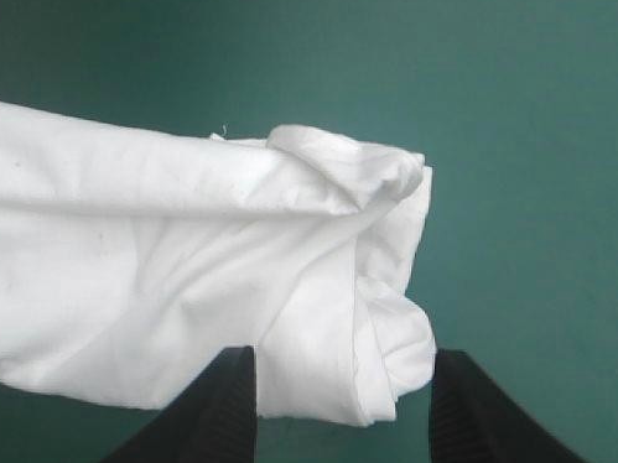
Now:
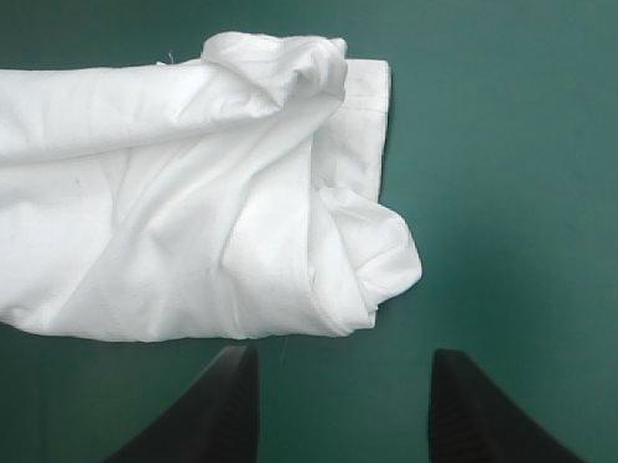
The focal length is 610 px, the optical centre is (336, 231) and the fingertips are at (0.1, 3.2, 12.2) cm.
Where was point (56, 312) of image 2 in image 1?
[53, 369]
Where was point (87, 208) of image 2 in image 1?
[108, 267]
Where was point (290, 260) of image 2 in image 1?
[334, 350]
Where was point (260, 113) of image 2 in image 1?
[339, 211]
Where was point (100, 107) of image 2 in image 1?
[155, 173]
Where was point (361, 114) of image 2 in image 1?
[402, 213]
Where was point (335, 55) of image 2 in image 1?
[415, 168]
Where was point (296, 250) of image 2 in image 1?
[341, 341]
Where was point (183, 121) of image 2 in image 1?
[252, 205]
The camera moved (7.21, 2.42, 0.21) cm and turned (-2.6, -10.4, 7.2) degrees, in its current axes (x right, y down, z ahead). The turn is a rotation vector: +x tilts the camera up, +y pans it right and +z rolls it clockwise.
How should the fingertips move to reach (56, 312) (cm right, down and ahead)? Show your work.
Same point in image 1: (53, 369)
Lens distortion: small
Corrected for the turn = (53, 369) rotated by (2.6, 10.4, -7.2) degrees = (196, 358)
Disparity in x = 196 − 56 = 140 px
Pixels from centre = 196 − 336 = -140 px
Depth = (focal length × move right − pixels from centre × move ahead) / disparity = (610 × 7.21 − (-140) × 0.21) / 140 = (4398.1 − (-29.4)) / 140 = 4427.5 / 140 = 31.6 cm
Right of the camera = (x − centre x) × depth / focal length = (56 − 336) × 31.6 / 610 = -14.5 cm
Down from the camera = (y − centre y) × depth / focal length = (312 − 231) × 31.6 / 610 = 4.2 cm
Offset = (right, down, depth) − fingertips = (-14.5, 4.2, 31.6) − (0.1, 3.2, 12.2) = (-14.6, 1.0, 19.4) cm
Between the fingers? no
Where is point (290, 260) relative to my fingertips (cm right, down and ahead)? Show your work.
Same point in image 1: (334, 350)
Lens distortion: small
Corrected for the turn = (334, 350) rotated by (2.6, 10.4, -7.2) degrees = (459, 316)
Disparity in x = 459 − 290 = 169 px
Pixels from centre = 459 − 336 = 123 px
Depth = (focal length × move right − pixels from centre × move ahead) / disparity = (610 × 7.21 − 123 × 0.21) / 169 = (4398.1 − 25.83) / 169 = 4372.27 / 169 = 25.9 cm
Right of the camera = (x − centre x) × depth / focal length = (290 − 336) × 25.9 / 610 = -2.0 cm
Down from the camera = (y − centre y) × depth / focal length = (260 − 231) × 25.9 / 610 = 1.2 cm
Offset = (right, down, depth) − fingertips = (-2.0, 1.2, 25.9) − (0.1, 3.2, 12.2) = (-2.1, -2.0, 13.7) cm
Between the fingers? no
